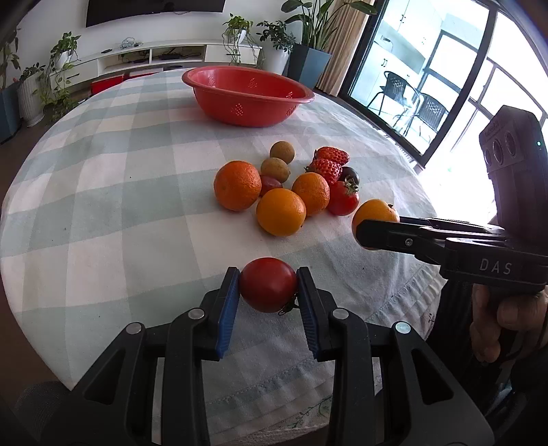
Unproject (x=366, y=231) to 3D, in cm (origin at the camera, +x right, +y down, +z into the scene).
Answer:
(6.4, 0.7, 12.6)

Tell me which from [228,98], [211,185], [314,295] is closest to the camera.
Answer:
[314,295]

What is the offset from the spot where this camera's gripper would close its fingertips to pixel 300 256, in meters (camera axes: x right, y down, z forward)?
(0.026, -0.006, 0.033)

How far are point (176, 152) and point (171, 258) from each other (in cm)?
12.7

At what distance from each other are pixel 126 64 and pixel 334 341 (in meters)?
2.323

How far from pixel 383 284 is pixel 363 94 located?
3.013 metres

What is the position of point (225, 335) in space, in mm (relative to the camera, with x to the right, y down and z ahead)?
(-17, 47, 76)

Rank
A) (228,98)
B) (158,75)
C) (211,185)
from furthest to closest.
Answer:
(158,75) → (228,98) → (211,185)

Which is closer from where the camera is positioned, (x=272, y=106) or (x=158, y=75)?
(x=272, y=106)

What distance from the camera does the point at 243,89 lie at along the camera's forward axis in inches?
13.22

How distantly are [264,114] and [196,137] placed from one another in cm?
8.9

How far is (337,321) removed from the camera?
73 mm

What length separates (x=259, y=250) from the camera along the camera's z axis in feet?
0.516

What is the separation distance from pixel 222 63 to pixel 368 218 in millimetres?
2091

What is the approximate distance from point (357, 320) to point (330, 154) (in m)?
0.189

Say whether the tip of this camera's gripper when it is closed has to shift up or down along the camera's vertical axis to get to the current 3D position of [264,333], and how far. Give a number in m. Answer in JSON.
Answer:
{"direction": "down", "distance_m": 0.034}

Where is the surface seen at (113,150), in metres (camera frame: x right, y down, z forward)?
(-0.176, -0.079, 0.186)

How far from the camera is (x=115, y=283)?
0.366ft

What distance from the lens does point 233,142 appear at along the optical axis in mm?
241

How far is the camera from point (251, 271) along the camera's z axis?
0.112 metres

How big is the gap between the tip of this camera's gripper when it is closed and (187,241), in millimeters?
63

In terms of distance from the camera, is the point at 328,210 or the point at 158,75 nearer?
the point at 328,210

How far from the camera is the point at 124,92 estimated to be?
296mm

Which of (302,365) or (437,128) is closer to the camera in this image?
(302,365)

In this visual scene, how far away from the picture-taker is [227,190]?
15.6 cm

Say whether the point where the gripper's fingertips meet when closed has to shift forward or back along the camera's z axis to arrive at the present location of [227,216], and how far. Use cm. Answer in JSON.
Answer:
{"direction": "forward", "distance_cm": 4.0}

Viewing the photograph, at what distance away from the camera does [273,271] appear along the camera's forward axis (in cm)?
11.0
